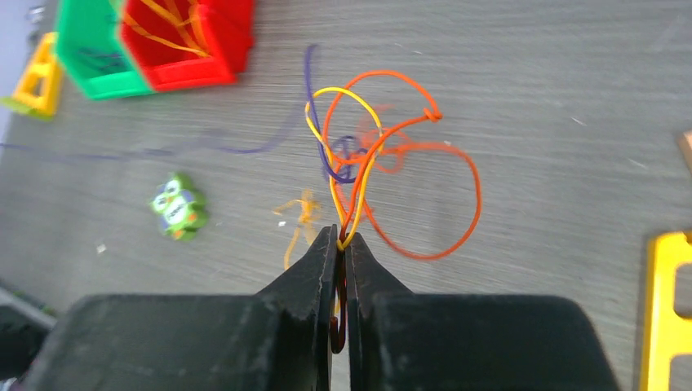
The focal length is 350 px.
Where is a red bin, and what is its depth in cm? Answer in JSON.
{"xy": [174, 68], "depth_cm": 38.0}
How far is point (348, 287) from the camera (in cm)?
8.7
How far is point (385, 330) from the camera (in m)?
0.03
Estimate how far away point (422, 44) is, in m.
0.32
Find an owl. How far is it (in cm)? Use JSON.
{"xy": [179, 203], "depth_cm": 38.4}
